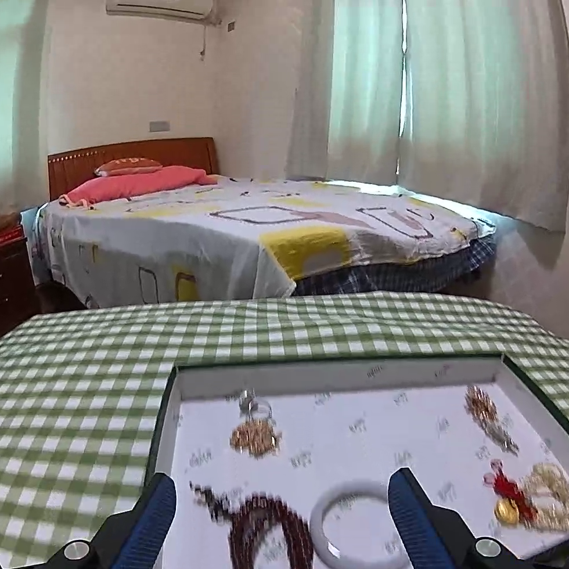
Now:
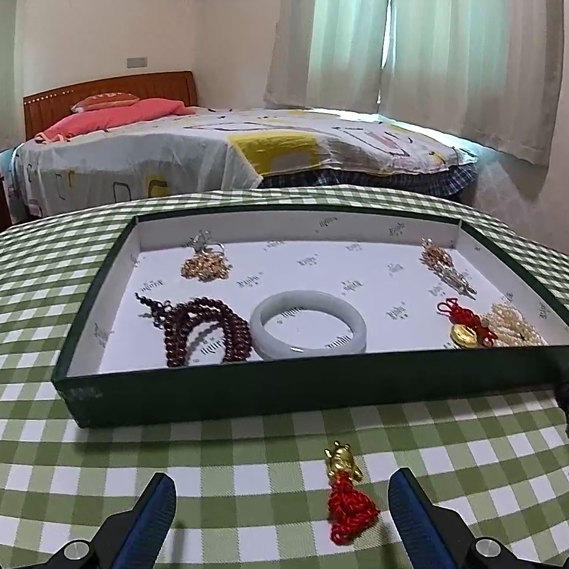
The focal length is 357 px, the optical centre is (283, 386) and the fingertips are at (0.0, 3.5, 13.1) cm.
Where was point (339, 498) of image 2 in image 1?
out of view
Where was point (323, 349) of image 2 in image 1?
[381, 559]
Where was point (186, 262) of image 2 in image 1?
[235, 431]
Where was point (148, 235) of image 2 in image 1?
[190, 386]
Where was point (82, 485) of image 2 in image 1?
out of view
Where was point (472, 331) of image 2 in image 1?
[514, 506]
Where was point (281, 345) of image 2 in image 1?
[343, 556]
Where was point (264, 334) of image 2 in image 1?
[326, 544]
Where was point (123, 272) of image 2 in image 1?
[169, 438]
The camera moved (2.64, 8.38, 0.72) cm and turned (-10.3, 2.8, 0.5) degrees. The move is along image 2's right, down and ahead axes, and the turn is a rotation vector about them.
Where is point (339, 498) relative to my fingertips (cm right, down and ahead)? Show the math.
In image 1: out of view, so can't triangulate
Depth ≈ 13.2 cm
Right of the camera ≈ 2.2 cm
Down from the camera ≈ 4.3 cm
Offset = (right, down, depth) − fingertips = (2.2, 4.3, 13.2) − (0.0, 3.5, 13.1) = (2.2, 0.8, 0.1) cm
Between the fingers? maybe
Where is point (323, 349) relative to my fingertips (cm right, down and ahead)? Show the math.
In image 1: (381, 559)
Lens distortion: too large to triangulate
Depth ≈ 19.8 cm
Right of the camera = (x − centre x) × depth / focal length = (323 − 283) × 19.8 / 357 = 2.2 cm
Down from the camera = (y − centre y) × depth / focal length = (349 − 386) × 19.8 / 357 = -2.1 cm
Offset = (right, down, depth) − fingertips = (2.2, -2.1, 19.8) − (0.0, 3.5, 13.1) = (2.2, -5.6, 6.7) cm
Between the fingers? no
